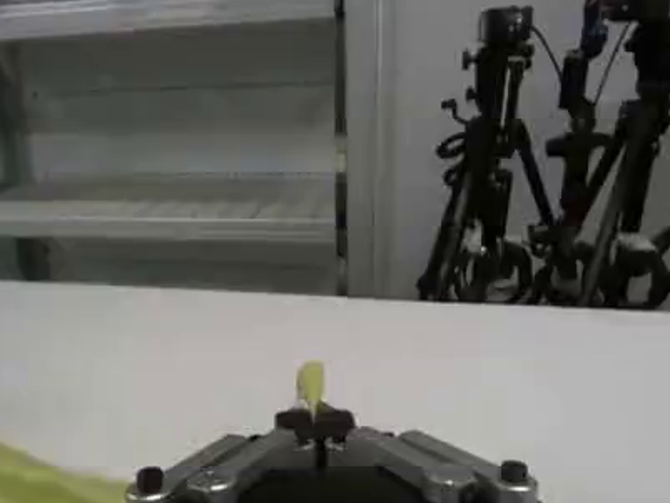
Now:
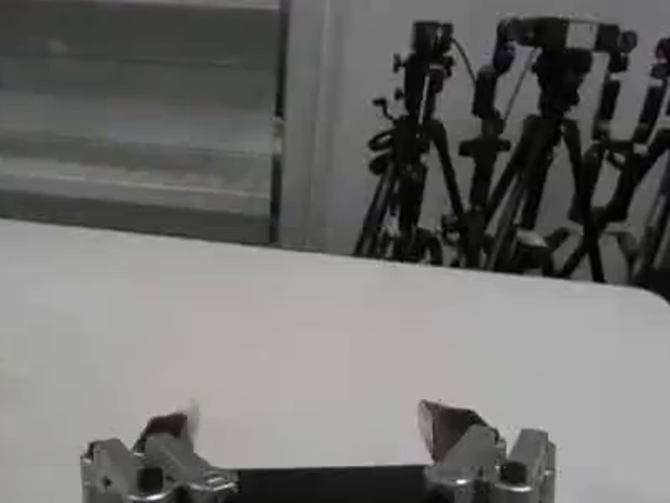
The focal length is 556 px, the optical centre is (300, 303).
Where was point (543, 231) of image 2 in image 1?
[650, 232]
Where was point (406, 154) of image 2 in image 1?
[485, 162]
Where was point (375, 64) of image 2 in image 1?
[436, 64]
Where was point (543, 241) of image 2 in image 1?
[651, 244]
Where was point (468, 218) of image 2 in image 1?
[559, 227]
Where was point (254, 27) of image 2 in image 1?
[309, 38]
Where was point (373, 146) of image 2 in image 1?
[442, 153]
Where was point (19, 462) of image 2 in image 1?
out of view
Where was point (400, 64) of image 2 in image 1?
[470, 60]
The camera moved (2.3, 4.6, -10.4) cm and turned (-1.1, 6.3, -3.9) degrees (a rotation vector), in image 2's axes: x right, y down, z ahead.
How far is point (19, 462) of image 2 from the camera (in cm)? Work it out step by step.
Match in image 1: out of view, so can't triangulate
Estimated depth ~ 30.5 cm
